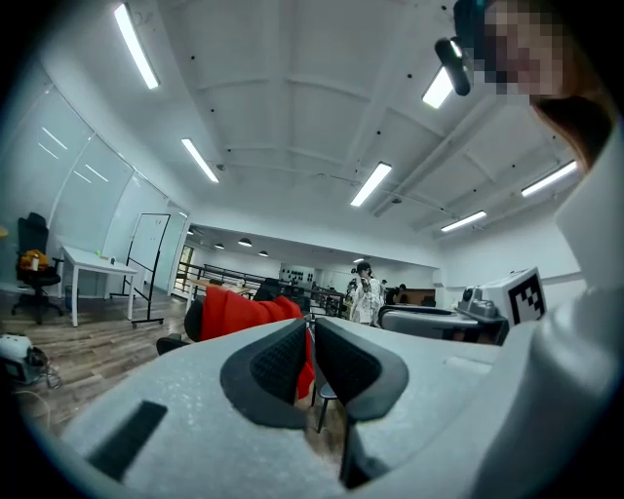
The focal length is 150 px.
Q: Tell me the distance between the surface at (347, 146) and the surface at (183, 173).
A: That's roughly 410.6 centimeters.
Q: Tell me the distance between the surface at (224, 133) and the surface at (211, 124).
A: That's roughly 35.5 centimeters.
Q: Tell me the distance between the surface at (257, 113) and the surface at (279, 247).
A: That's roughly 436.8 centimeters.
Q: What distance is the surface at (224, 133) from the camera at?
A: It's about 242.8 centimeters away.
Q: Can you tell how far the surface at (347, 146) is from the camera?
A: Somewhere near 263.1 centimeters.
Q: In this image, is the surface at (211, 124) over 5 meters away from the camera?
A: no
